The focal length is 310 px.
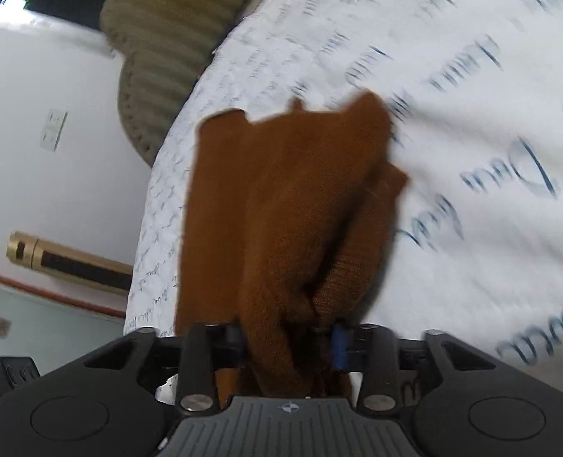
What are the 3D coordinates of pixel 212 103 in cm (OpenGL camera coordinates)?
(-12.8, 23.2, -53.4)

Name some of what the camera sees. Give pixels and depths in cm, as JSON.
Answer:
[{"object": "beige knit blanket", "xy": [167, 44], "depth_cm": 104.6}]

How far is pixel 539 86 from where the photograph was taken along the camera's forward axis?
0.092 metres

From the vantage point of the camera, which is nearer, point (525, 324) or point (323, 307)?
point (525, 324)

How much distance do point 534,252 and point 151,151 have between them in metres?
1.294

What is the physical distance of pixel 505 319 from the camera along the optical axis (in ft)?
0.297

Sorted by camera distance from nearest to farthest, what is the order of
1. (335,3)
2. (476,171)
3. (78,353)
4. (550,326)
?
(550,326), (476,171), (335,3), (78,353)

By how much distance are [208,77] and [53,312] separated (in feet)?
4.101

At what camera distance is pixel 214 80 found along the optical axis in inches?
21.84

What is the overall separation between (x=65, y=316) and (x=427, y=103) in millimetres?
1542

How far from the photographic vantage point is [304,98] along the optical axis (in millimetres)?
268

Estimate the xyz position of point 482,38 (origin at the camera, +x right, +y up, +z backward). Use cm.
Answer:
(10.9, 10.7, -12.1)

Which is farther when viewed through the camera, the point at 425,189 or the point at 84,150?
the point at 84,150

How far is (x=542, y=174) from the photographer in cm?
8.9

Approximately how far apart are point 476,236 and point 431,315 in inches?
1.53

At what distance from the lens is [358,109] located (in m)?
0.156

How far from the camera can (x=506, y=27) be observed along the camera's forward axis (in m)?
0.107

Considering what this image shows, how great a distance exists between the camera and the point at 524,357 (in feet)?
0.257
